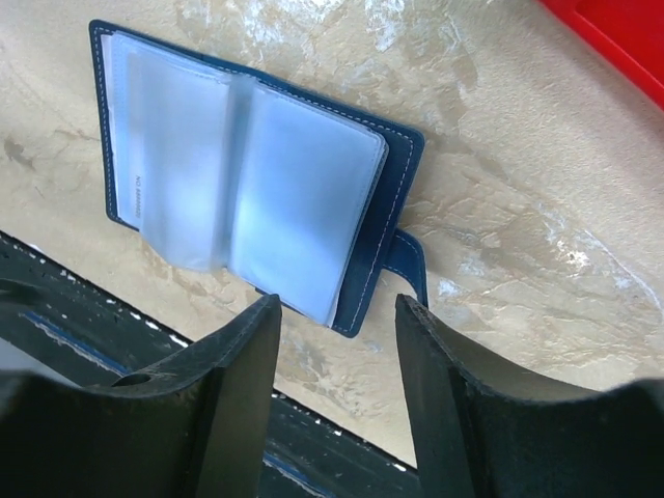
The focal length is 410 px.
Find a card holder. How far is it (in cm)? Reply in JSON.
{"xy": [241, 171], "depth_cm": 17.8}
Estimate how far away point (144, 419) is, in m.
0.048
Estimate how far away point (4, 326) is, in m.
0.328
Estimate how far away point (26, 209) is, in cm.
26.3
